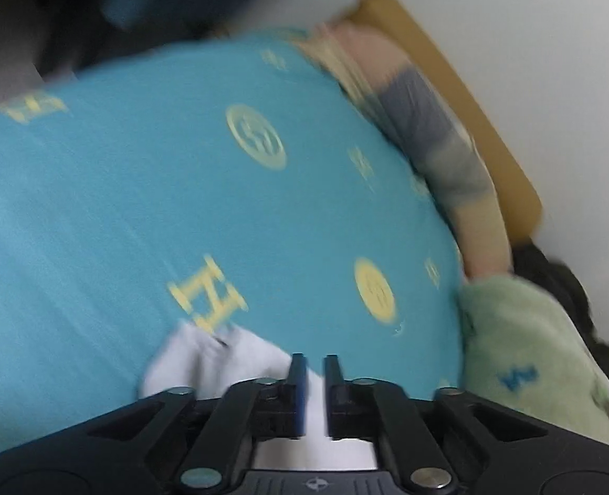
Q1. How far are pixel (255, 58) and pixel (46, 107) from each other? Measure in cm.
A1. Estimated: 32.2 cm.

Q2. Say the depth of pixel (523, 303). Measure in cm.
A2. It's roughly 50.2 cm from the lens.

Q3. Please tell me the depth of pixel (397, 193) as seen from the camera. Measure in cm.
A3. It's about 62.0 cm away.

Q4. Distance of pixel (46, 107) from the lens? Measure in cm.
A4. It's roughly 23.4 cm from the lens.

